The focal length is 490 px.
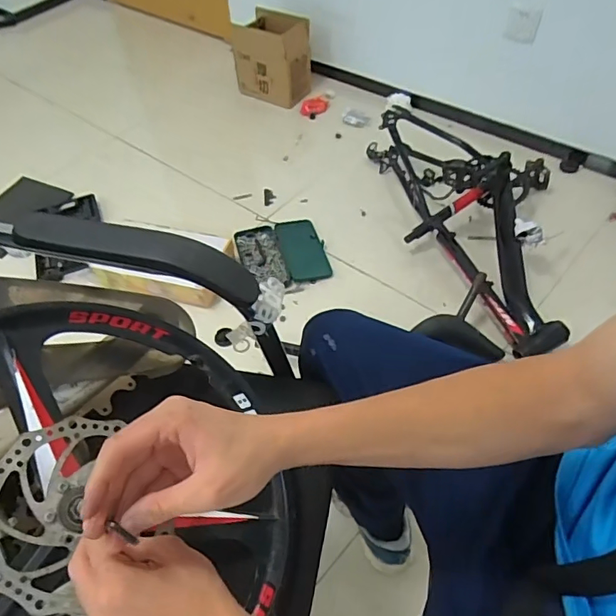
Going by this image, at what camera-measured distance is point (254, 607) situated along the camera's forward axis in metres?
0.44

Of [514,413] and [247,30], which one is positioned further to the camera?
[247,30]

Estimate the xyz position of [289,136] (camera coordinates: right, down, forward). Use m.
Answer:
(-0.071, -0.604, 1.804)

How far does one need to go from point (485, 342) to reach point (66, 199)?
1.32 meters

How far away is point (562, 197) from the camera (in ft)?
5.20

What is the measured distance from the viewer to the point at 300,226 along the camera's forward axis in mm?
1501

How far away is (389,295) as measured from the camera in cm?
133.4

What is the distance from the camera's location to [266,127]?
6.045 ft

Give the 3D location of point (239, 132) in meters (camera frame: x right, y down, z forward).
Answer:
(-0.248, -0.618, 1.793)

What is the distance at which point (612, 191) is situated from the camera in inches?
61.71

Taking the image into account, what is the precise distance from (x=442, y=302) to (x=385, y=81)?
931mm

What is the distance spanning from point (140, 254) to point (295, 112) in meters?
1.56

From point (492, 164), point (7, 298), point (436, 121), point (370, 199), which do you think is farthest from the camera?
point (436, 121)

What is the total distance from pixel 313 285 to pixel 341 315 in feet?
2.34

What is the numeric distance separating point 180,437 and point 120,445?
0.121 feet

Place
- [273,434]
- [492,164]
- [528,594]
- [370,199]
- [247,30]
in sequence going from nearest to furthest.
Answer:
1. [273,434]
2. [528,594]
3. [492,164]
4. [370,199]
5. [247,30]

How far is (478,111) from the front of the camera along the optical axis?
184.3cm

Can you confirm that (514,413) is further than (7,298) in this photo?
No

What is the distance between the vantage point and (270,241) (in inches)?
56.98

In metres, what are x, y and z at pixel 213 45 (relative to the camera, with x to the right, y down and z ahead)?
(-0.392, -1.059, 2.083)

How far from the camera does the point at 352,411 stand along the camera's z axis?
0.35 metres

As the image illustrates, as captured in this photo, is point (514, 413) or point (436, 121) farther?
point (436, 121)

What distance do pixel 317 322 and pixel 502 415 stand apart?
12.85 inches
